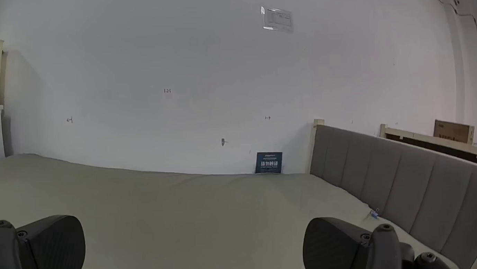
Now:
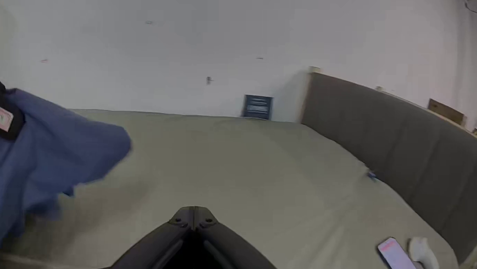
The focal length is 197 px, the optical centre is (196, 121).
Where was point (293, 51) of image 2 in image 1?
[298, 108]
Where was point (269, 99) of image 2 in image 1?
[279, 154]
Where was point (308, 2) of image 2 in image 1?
[308, 59]
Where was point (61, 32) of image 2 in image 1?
[86, 96]
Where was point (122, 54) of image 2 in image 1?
[144, 119]
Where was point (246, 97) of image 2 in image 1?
[258, 155]
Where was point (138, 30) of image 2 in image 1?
[158, 98]
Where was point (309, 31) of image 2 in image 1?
[311, 86]
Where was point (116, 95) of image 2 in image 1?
[138, 157]
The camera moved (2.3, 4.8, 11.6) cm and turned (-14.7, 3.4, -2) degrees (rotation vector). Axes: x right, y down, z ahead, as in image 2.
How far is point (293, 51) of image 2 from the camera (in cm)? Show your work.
Same point in image 1: (298, 108)
Lens distortion: too large to triangulate
Depth by eye ≈ 102.3 cm
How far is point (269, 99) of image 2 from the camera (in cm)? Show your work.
Same point in image 1: (279, 154)
Lens distortion: too large to triangulate
Depth by eye ≈ 110.7 cm
